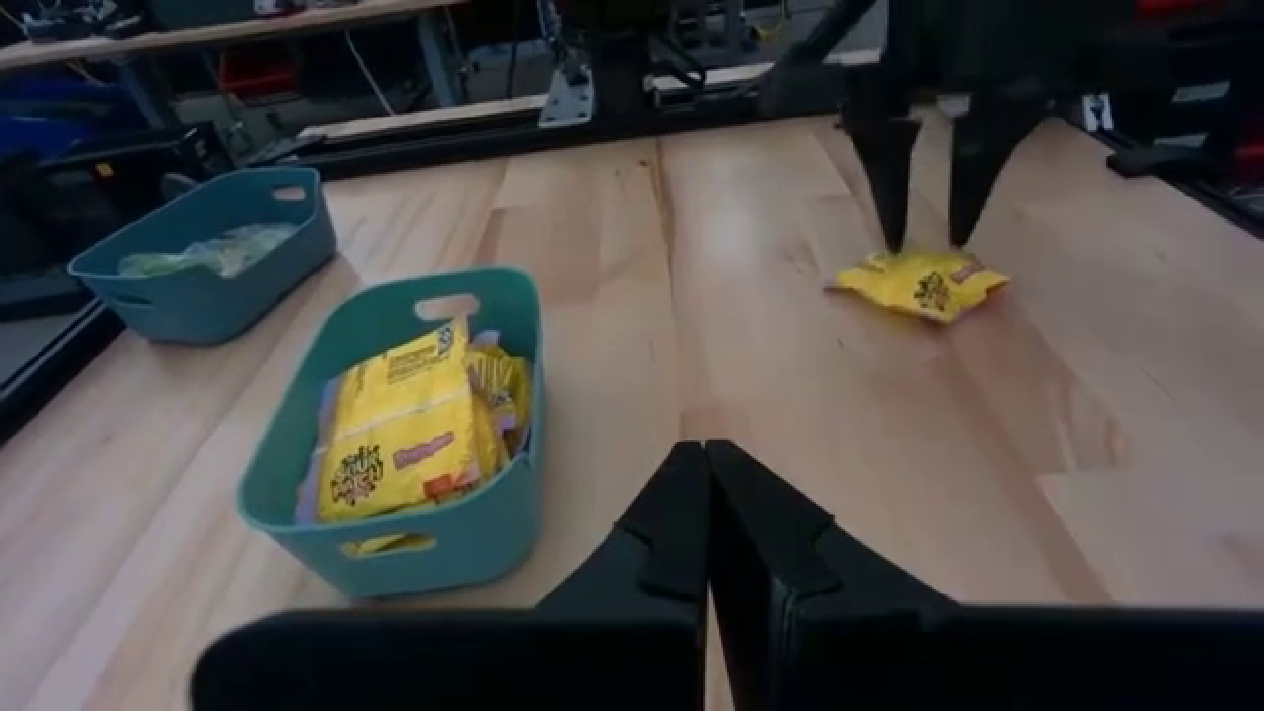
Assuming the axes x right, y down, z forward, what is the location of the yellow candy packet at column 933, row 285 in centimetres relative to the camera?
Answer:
(15.9, -4.1, 34.2)
